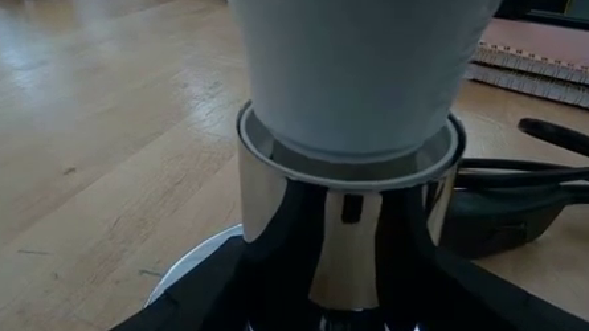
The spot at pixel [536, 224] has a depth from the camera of 0.166 metres.
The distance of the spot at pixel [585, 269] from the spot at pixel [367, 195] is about 0.147 metres.
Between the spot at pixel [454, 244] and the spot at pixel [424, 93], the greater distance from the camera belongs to the spot at pixel [454, 244].
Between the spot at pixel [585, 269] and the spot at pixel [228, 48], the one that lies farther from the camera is the spot at pixel [228, 48].
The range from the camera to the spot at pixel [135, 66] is 0.312 metres.
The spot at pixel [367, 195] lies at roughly 0.070 metres from the camera.
